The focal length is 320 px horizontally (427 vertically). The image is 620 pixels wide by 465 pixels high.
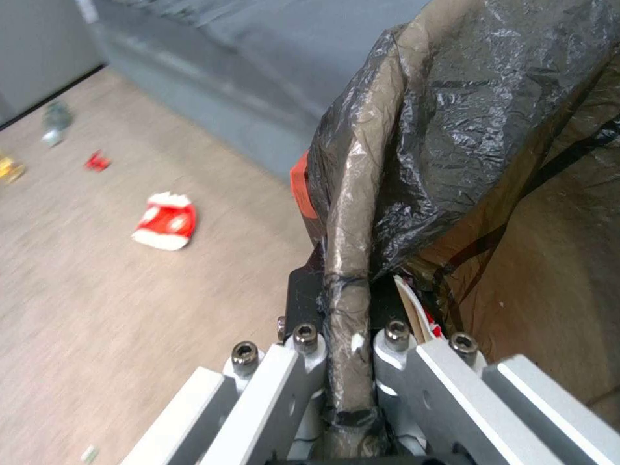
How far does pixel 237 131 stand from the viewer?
0.792 metres

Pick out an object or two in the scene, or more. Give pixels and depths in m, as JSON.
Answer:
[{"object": "flattened red-and-white carton", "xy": [165, 221], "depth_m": 0.760}]

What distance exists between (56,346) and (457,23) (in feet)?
2.525

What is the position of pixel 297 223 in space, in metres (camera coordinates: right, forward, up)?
(-0.029, 0.735, 0.016)

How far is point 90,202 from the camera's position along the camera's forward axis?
2.785 ft

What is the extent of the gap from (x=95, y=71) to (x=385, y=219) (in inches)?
62.17

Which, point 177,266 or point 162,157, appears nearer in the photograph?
point 177,266

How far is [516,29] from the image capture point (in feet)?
0.395

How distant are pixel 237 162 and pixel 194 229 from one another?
0.651 ft

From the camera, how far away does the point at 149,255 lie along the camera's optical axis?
0.720 m

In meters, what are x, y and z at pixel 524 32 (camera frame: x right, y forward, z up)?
(0.081, 0.119, 0.057)

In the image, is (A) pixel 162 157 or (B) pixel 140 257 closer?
(B) pixel 140 257

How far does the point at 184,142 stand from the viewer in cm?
94.8

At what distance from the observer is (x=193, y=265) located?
0.685 meters

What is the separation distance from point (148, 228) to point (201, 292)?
0.229 m

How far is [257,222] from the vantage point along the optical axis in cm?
74.6

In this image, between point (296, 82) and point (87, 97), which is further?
point (87, 97)

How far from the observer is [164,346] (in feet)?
1.914
